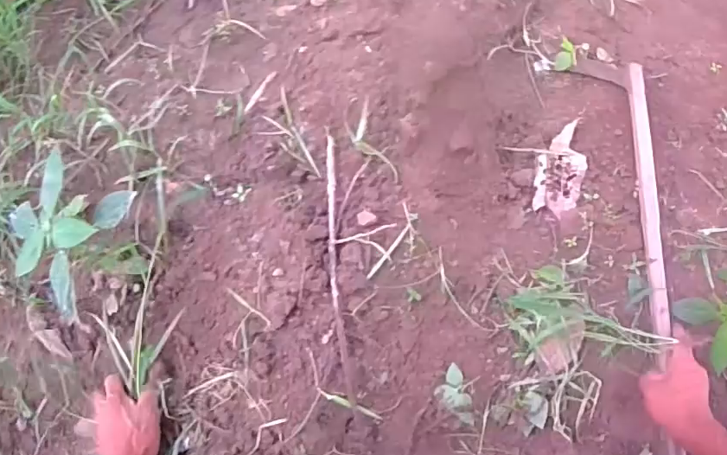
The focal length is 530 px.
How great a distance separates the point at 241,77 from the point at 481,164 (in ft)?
1.231

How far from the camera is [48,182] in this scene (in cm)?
52.2

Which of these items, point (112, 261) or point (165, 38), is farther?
point (165, 38)

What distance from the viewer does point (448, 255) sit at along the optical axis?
61.3cm

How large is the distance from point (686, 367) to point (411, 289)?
0.334 m

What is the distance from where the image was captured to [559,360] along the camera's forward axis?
0.594m

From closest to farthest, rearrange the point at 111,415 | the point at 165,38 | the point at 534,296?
the point at 111,415 < the point at 534,296 < the point at 165,38

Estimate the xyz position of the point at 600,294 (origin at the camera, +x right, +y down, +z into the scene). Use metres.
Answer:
(0.299, 0.093, 0.633)

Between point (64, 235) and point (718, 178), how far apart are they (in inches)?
34.05

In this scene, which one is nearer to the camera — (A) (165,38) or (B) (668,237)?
(B) (668,237)

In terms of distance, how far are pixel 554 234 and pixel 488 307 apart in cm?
13.6

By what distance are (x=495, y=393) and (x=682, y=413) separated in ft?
0.712

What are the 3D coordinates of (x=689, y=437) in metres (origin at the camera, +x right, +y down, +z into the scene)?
(0.322, 0.233, 0.447)

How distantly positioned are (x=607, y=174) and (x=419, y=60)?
300 mm

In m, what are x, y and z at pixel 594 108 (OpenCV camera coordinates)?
(0.332, -0.168, 0.704)

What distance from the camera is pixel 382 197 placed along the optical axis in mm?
618

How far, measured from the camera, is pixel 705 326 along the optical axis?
1.955 feet

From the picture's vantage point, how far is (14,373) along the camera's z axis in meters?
0.643

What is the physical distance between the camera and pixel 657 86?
710mm

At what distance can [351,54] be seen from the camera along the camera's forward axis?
68.6cm

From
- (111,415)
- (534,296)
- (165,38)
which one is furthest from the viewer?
(165,38)

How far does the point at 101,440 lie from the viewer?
527 millimetres
